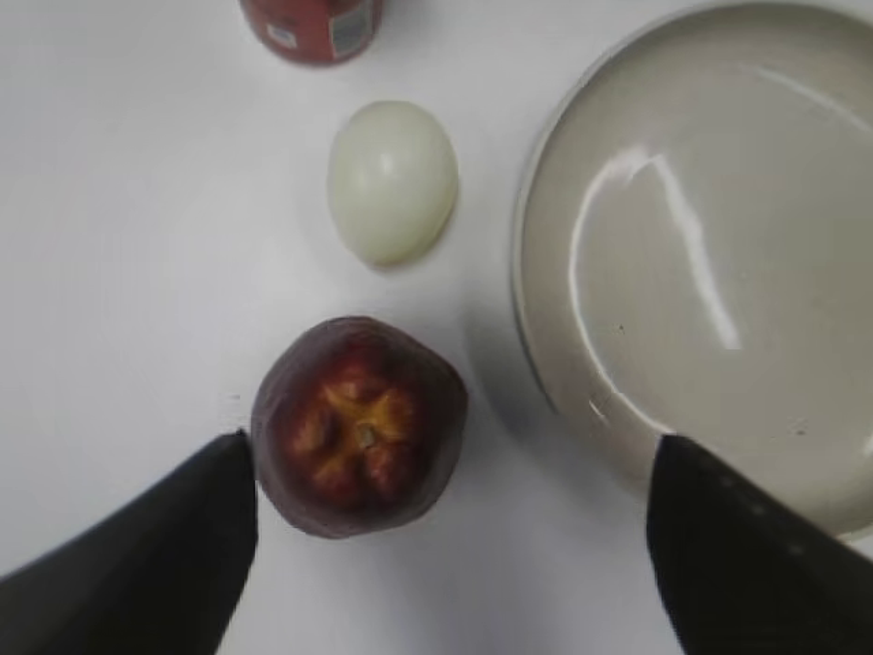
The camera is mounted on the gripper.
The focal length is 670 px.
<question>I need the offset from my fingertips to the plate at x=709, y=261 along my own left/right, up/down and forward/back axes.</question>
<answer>Right 0.095 m, up 0.003 m, forward 0.136 m.</answer>
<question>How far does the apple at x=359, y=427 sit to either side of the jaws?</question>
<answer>Left 0.022 m.</answer>
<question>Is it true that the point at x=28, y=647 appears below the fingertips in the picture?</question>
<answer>Yes.</answer>
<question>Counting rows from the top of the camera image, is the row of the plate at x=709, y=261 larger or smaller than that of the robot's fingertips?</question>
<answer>Smaller.</answer>
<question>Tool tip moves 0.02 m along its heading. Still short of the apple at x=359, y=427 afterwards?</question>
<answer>Yes.</answer>
